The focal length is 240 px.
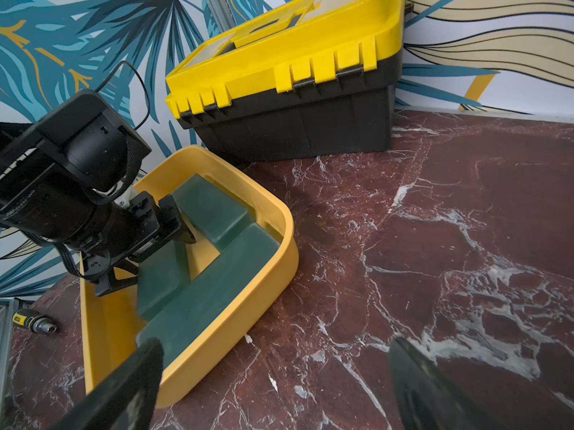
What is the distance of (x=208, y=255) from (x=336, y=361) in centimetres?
22.1

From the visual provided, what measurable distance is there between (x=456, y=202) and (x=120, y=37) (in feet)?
2.108

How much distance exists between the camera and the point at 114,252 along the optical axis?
0.260m

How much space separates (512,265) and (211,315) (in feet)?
0.955

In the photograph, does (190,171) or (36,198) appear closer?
(36,198)

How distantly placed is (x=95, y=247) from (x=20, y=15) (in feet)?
1.425

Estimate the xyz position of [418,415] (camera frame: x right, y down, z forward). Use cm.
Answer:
(4.3, 6.1, 8.3)

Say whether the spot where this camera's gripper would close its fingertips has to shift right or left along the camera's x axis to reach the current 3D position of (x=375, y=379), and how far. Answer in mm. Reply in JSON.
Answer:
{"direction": "right", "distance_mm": 78}

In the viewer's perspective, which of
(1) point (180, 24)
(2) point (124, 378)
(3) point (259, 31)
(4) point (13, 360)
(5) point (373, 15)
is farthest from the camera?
(1) point (180, 24)

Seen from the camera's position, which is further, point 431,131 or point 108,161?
point 431,131

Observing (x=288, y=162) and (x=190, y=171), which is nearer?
(x=288, y=162)

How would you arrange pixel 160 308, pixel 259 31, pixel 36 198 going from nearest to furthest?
pixel 36 198
pixel 160 308
pixel 259 31

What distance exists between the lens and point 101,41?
0.446 m

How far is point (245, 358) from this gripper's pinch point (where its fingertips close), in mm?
188

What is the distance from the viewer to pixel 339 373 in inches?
8.67

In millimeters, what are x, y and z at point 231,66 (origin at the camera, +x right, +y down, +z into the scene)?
(-77, -190, 324)

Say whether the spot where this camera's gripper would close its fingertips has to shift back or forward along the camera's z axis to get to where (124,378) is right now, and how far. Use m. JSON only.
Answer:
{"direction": "back", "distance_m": 0.025}

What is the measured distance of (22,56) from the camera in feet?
1.260

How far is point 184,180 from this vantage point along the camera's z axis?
482 millimetres

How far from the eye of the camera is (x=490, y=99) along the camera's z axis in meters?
0.359

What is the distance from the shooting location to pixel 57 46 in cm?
40.8

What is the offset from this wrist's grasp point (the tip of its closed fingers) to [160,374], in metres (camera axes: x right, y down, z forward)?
(-0.044, 0.008, -0.004)

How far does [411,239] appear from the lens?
0.895ft

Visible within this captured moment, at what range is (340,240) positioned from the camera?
0.989 feet

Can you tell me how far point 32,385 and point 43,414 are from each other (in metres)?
0.066

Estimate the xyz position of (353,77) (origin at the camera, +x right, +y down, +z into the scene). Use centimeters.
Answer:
(7.5, -14.5, 27.6)

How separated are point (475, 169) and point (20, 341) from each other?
0.735m
